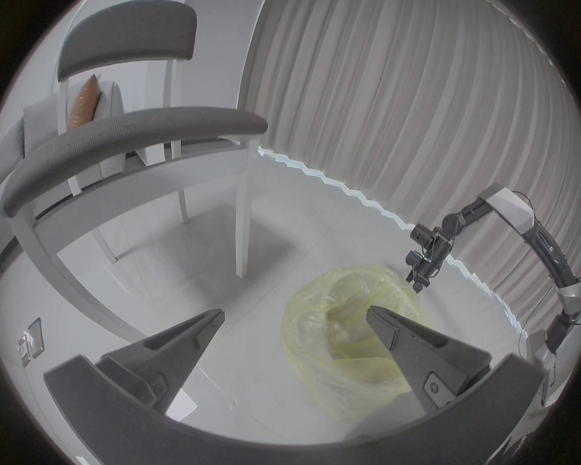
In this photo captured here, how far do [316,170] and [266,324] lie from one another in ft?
4.644

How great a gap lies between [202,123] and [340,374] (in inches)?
13.40

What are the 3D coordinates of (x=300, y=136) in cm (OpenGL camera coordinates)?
(8.8, 95.0, -137.3)

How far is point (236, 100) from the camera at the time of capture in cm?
150.6

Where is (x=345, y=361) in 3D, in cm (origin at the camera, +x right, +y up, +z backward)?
(7.3, -16.9, -16.6)

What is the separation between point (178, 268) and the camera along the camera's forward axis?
17.56 inches

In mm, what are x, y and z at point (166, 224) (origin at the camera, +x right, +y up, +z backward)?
(-536, 39, -564)

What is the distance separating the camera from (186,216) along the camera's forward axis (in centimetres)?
58.9

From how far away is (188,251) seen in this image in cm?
50.7

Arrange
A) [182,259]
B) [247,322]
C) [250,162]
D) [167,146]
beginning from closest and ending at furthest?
[250,162], [247,322], [182,259], [167,146]

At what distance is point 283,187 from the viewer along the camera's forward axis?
1.075 m

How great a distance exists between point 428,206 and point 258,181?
136.3 centimetres

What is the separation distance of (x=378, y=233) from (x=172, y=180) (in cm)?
104.9

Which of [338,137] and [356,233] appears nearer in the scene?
[356,233]

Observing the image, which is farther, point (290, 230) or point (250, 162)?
point (290, 230)

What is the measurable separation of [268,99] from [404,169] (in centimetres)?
150.4

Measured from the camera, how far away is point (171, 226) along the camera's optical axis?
56.6 cm

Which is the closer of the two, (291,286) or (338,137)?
(291,286)

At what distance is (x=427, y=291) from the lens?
646 millimetres

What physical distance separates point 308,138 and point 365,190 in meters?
0.735

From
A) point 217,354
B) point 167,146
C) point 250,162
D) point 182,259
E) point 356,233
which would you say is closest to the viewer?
point 250,162

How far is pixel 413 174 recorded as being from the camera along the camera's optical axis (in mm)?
983

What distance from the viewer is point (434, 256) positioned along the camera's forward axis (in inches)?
13.22
